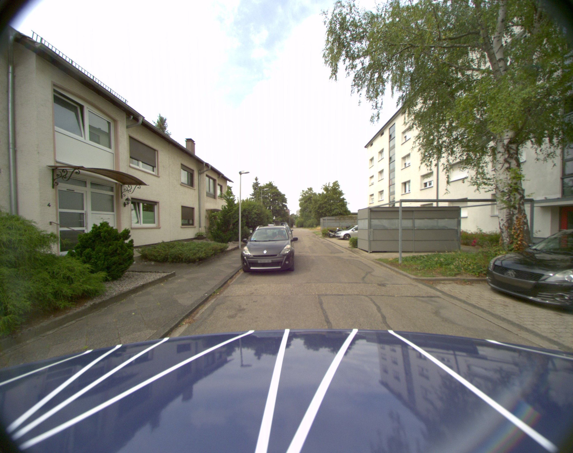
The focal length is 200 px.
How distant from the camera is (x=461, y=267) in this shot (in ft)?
20.1

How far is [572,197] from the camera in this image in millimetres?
9420

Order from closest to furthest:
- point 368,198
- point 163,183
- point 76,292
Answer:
point 76,292 → point 163,183 → point 368,198

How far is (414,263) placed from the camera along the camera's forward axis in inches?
285

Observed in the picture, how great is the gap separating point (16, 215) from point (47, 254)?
3969 mm

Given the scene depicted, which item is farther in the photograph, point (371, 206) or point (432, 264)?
point (371, 206)

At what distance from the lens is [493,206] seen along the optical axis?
673 cm

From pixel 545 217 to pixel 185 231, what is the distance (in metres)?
19.6

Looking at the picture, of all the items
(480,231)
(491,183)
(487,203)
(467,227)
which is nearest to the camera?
(491,183)

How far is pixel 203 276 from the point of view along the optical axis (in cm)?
627

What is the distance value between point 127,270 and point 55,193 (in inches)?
147

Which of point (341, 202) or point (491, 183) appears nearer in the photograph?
point (491, 183)

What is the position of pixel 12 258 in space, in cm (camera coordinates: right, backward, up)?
(-364, -266, -40)

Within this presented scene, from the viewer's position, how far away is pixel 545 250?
4.48 meters

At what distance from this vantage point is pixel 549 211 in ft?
31.0

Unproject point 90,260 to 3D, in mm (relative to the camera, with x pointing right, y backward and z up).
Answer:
(-4053, -4136, -640)

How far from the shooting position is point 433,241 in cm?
986

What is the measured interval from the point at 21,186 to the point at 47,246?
12.5ft

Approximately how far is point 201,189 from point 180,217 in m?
3.29

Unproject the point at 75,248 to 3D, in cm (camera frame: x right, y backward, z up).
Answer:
(-431, -409, -41)

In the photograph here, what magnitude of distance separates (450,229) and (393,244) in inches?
111

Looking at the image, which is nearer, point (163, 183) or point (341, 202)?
point (163, 183)

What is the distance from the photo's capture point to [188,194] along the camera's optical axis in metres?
14.0
